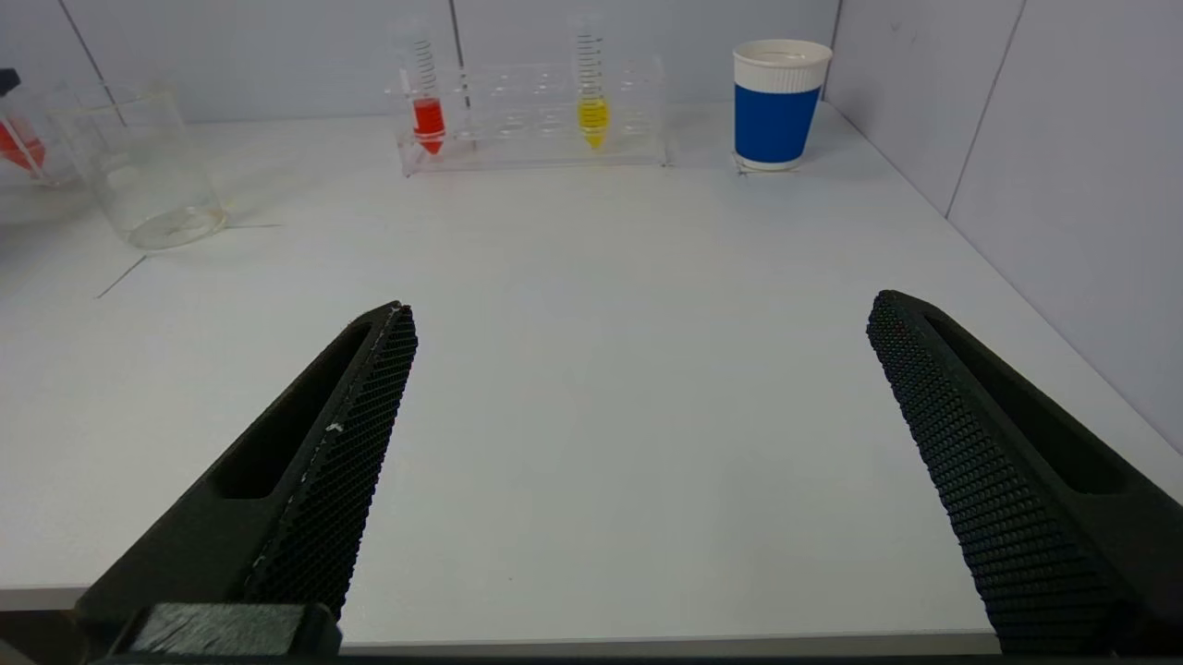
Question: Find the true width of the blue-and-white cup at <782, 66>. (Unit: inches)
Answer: I'd say 2.5 inches.

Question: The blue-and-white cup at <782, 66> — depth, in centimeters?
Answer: Somewhere near 45.4 centimeters.

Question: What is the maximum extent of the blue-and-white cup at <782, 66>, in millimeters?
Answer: Maybe 110 millimeters.

